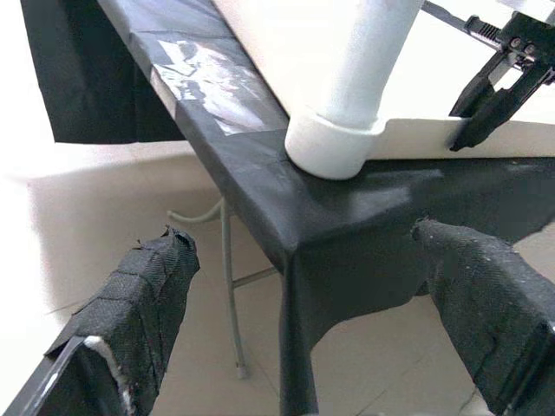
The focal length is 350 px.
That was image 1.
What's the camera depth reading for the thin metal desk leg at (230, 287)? 79.3 centimetres.
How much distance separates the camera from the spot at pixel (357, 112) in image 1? 16.7 centimetres.
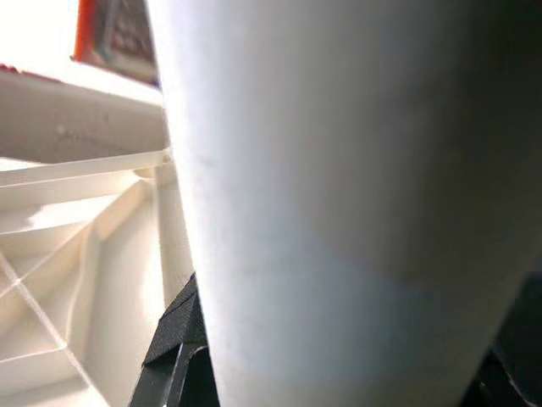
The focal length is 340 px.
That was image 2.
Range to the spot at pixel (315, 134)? 6.7 centimetres.
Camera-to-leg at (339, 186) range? 7.0 centimetres.
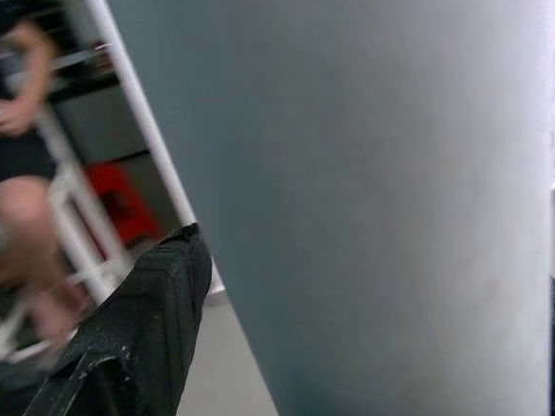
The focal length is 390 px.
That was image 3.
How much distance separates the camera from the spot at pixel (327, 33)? 4.3 centimetres.
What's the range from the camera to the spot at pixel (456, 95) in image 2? 6.6 centimetres.
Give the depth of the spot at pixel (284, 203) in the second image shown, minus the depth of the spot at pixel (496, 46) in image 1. -19.1 centimetres.
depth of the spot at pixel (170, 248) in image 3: 8.4 centimetres.
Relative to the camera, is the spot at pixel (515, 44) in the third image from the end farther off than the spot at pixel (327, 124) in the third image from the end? Yep.
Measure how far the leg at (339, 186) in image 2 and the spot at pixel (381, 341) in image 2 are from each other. 3.9 centimetres.
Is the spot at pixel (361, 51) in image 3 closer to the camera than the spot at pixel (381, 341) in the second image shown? Yep.
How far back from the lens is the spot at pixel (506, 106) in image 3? 4.7 centimetres.
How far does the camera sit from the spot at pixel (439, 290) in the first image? 8.9 centimetres.
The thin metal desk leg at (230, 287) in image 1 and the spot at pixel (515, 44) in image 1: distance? 68.0 centimetres.
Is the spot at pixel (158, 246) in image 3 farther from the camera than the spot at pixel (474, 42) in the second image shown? Yep.
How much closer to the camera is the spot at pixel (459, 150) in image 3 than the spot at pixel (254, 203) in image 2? 2.9 centimetres.
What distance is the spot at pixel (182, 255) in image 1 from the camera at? 9.0 centimetres.
